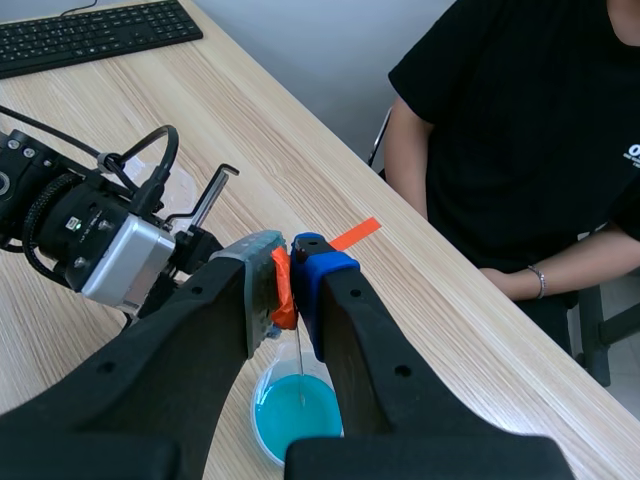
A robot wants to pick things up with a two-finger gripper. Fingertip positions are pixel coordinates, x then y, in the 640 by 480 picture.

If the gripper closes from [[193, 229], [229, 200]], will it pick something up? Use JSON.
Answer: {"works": false, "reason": "too_narrow"}

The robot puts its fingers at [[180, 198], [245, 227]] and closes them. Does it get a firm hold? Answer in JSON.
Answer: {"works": true}

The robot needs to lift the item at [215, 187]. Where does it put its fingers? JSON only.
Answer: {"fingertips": [[191, 203], [232, 224]]}

